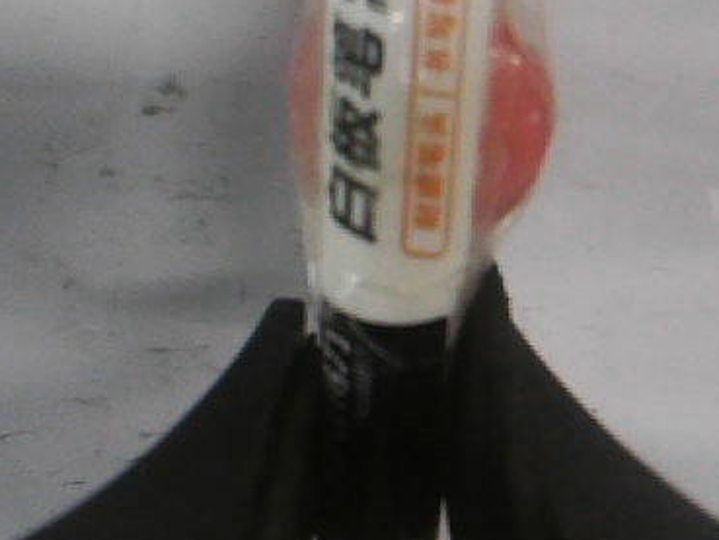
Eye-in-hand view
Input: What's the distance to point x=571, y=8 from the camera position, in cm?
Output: about 11.3 cm
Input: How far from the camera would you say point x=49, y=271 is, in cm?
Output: about 15.0 cm
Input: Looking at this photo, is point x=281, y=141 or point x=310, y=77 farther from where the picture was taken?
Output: point x=281, y=141
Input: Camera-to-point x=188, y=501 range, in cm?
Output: about 7.7 cm
